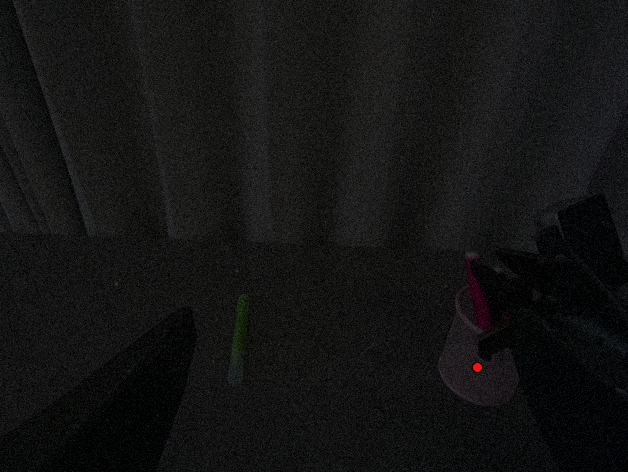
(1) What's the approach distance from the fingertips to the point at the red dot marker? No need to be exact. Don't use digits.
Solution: Nineteen centimetres.
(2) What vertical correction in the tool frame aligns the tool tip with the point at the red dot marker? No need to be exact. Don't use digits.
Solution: Down twenty-three centimetres.
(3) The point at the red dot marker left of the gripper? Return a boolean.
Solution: False
